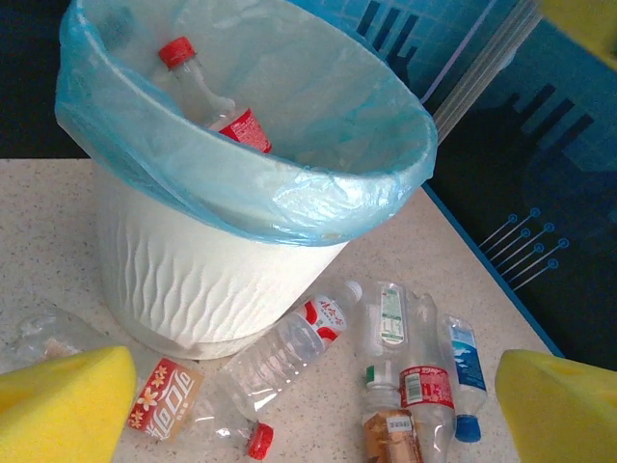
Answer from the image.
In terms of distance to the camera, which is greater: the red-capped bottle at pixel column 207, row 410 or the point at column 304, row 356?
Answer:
It would be the point at column 304, row 356.
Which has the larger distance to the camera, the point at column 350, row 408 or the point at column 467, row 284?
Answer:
The point at column 467, row 284 lies farther out.
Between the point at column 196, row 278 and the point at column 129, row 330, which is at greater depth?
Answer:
I'd go with the point at column 129, row 330.
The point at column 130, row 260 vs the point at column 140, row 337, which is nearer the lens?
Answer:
The point at column 130, row 260 is the nearer one.
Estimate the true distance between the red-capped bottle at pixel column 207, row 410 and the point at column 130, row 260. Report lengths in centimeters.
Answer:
Roughly 15.5 cm.
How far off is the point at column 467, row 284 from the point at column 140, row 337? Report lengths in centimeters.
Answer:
About 56.0 cm, straight-line.
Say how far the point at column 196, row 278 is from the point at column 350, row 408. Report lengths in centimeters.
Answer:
They're about 27.7 cm apart.
